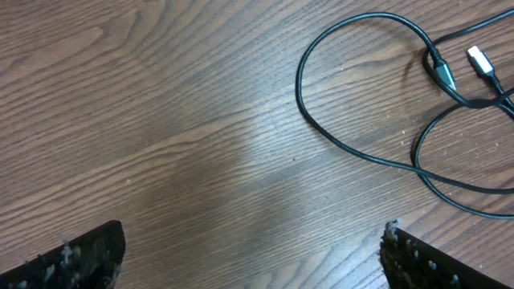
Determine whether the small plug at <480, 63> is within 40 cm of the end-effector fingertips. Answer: Yep
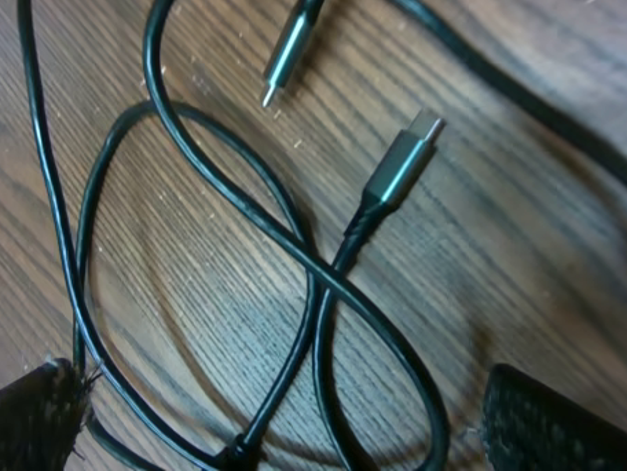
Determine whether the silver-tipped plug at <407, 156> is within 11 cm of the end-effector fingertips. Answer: Yep
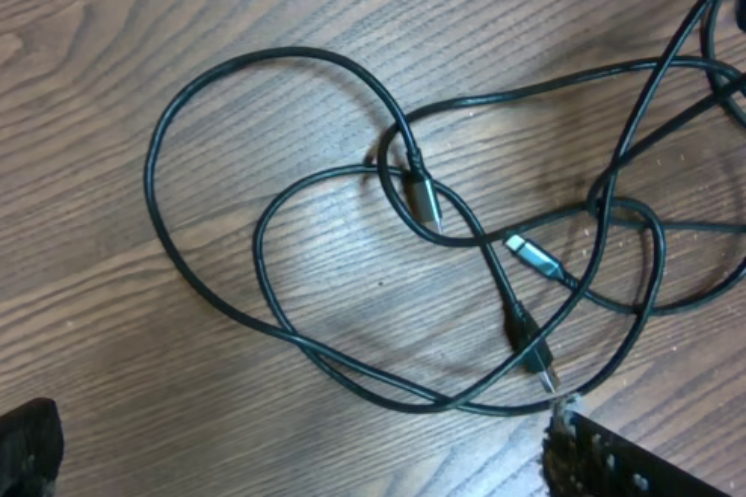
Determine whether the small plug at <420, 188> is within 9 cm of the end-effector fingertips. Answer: Nope
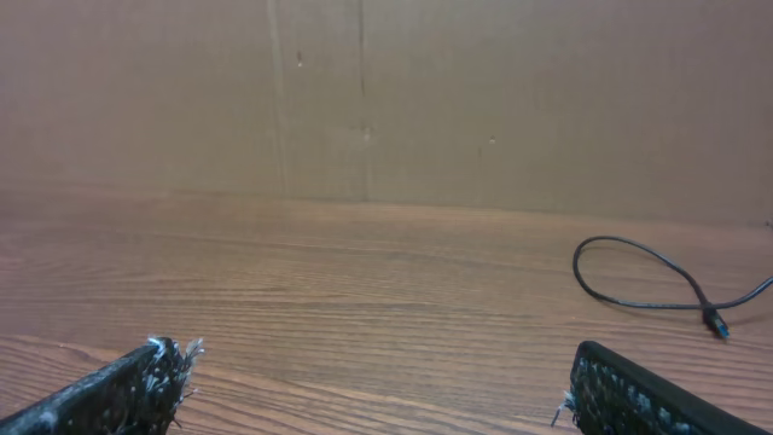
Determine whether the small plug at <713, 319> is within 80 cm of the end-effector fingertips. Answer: Yep
